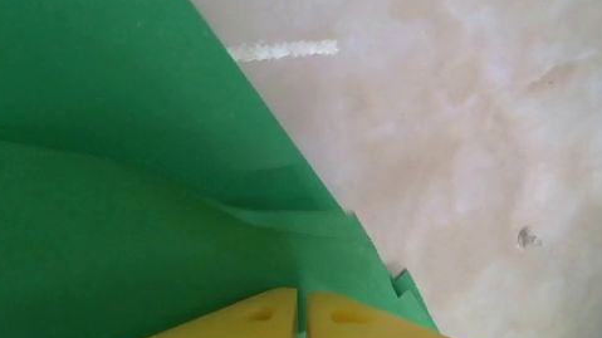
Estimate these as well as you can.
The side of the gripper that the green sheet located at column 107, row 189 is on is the left.
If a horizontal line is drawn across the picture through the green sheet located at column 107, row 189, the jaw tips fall below it.
